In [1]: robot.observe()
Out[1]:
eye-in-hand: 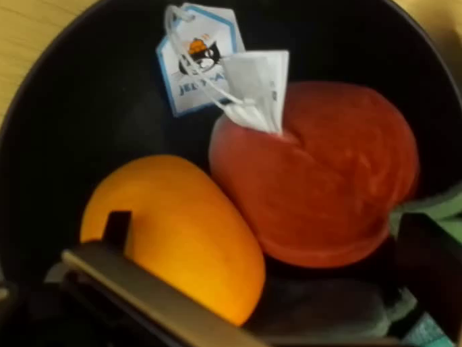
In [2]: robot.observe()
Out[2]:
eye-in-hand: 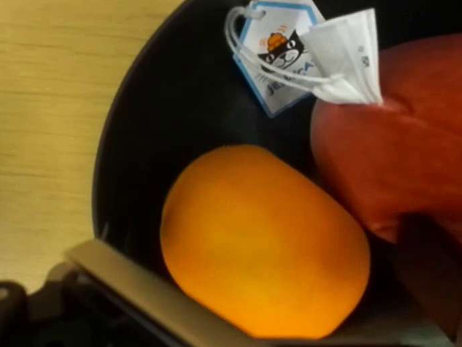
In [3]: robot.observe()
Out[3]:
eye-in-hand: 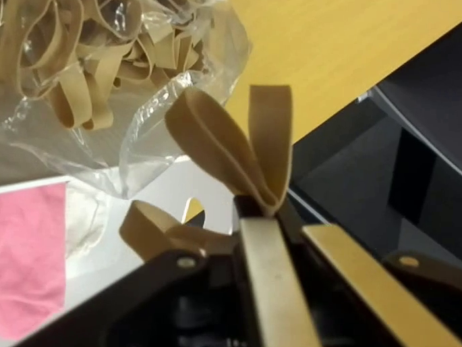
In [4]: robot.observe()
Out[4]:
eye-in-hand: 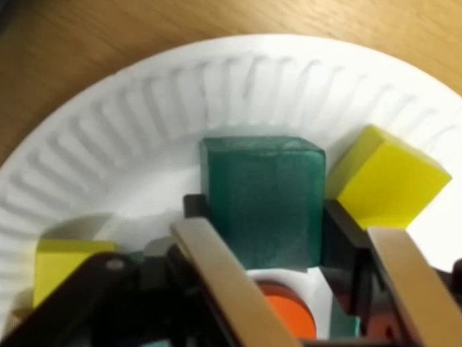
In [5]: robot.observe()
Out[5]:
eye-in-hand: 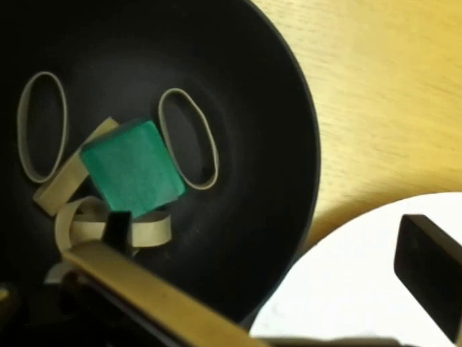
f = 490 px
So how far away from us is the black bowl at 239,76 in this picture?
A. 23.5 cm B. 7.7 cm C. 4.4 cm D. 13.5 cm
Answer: A. 23.5 cm
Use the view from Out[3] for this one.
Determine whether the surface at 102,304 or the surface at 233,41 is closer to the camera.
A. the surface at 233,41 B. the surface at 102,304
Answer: B. the surface at 102,304
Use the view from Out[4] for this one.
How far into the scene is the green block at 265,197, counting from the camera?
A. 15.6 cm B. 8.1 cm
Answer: A. 15.6 cm
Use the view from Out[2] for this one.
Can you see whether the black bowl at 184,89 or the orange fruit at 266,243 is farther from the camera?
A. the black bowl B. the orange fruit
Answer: A. the black bowl
